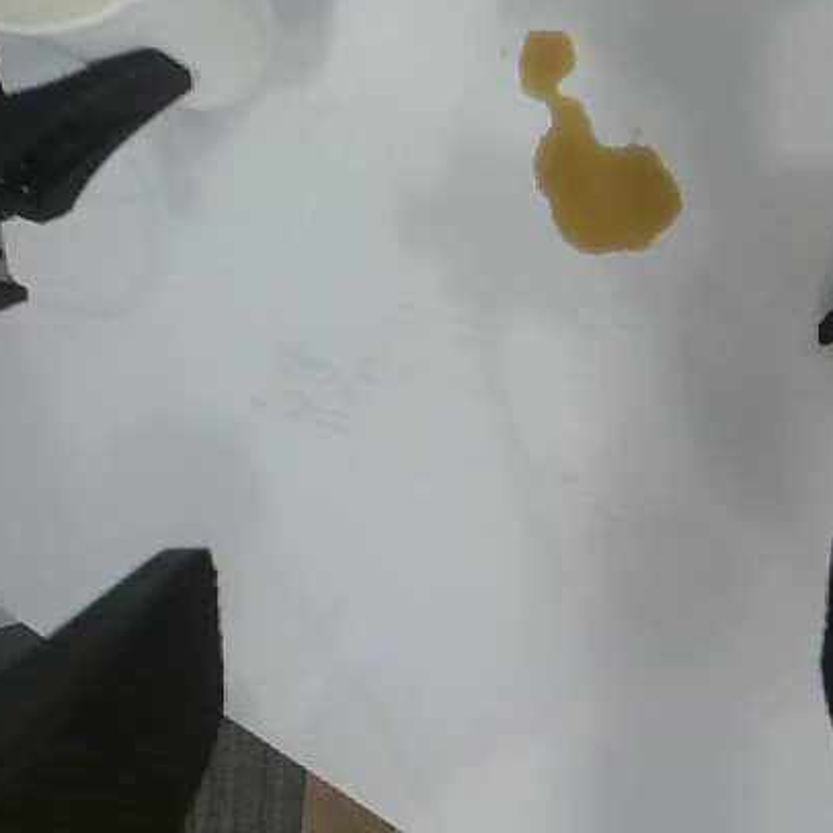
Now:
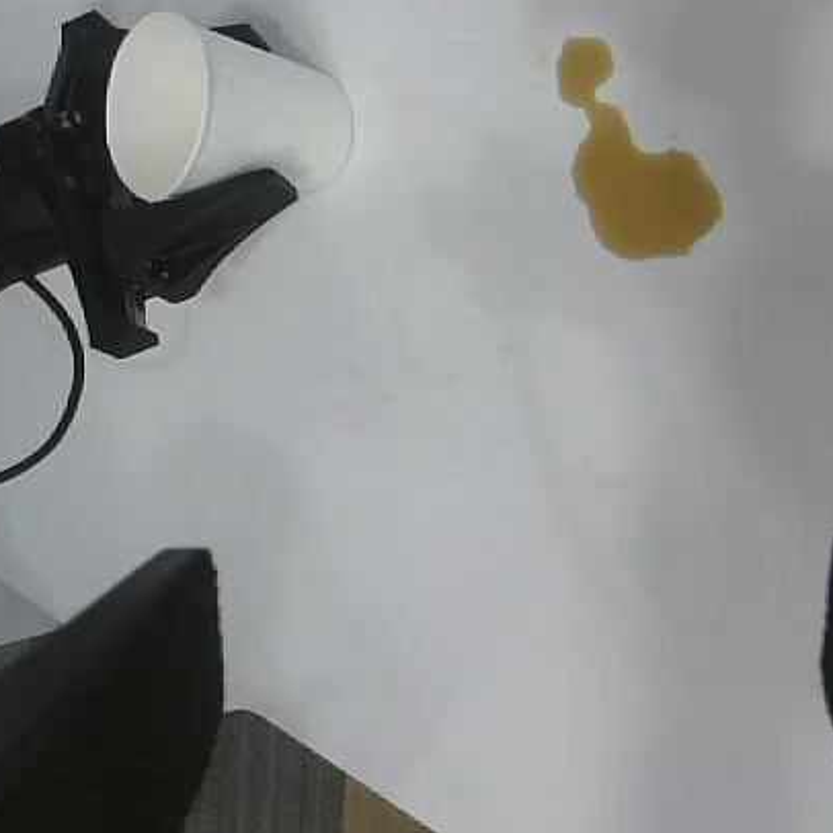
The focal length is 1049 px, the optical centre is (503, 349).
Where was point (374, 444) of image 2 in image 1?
[334, 437]
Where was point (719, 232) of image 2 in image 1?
[678, 227]
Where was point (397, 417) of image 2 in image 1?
[357, 410]
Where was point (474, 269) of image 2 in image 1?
[436, 262]
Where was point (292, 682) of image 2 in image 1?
[249, 676]
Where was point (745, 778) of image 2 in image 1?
[699, 769]
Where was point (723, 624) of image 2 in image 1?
[679, 617]
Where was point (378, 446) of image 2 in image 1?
[338, 439]
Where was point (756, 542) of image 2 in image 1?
[712, 535]
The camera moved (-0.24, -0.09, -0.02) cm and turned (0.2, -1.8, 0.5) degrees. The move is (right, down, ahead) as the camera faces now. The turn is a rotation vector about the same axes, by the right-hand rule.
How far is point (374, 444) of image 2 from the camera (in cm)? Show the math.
Match in image 1: (334, 437)
Lens distortion: small
Corrected for the turn = (334, 437) rotated by (-0.2, 1.8, -0.5) degrees = (368, 442)
Shift in x = 368 − 374 = -6 px, too small to triangulate
Depth ≈ 44.7 cm
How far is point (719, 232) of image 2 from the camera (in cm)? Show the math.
Match in image 1: (678, 227)
Lens distortion: small
Corrected for the turn = (678, 227) rotated by (-0.2, 1.8, -0.5) degrees = (711, 228)
Shift in x = 711 − 719 = -8 px, too small to triangulate
Depth ≈ 34.6 cm
